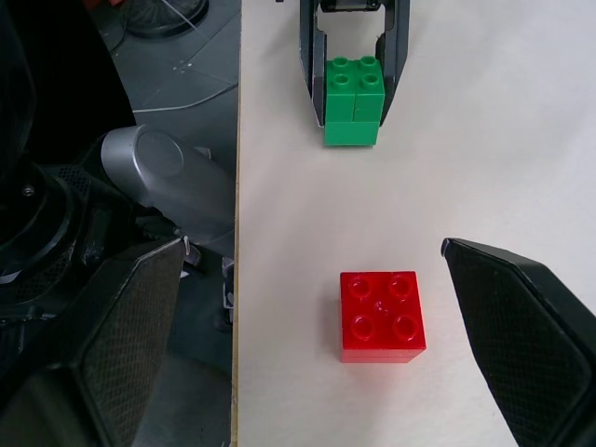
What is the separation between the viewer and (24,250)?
0.833 ft

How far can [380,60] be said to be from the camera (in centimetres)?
20.9

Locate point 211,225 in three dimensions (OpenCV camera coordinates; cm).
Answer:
(-10.2, 0.4, 46.4)

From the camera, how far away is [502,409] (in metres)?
0.074

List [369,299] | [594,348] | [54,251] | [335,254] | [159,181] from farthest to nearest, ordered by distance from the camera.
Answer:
[159,181], [54,251], [335,254], [369,299], [594,348]

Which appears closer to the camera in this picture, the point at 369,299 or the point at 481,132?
the point at 369,299

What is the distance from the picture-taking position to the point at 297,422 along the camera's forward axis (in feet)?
0.509

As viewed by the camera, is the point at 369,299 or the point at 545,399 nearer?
the point at 545,399

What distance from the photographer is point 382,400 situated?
0.513ft

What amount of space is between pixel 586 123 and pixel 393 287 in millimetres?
179

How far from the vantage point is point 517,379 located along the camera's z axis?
0.227ft

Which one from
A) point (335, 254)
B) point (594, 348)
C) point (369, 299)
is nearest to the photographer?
point (594, 348)

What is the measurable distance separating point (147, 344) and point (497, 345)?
0.072 metres

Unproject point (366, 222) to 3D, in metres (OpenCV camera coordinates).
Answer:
(0.040, 0.000, 0.201)

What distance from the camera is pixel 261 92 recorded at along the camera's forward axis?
264 mm

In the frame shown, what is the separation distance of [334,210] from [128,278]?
0.493ft

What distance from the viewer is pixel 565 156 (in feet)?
0.690

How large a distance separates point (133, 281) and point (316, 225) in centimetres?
14.2

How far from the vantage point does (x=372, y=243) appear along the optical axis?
0.194m

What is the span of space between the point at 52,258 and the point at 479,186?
11.65 inches

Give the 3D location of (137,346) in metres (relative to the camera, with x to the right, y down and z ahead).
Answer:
(-0.029, 0.023, 0.068)

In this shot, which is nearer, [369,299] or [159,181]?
[369,299]

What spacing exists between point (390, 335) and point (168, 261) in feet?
0.305
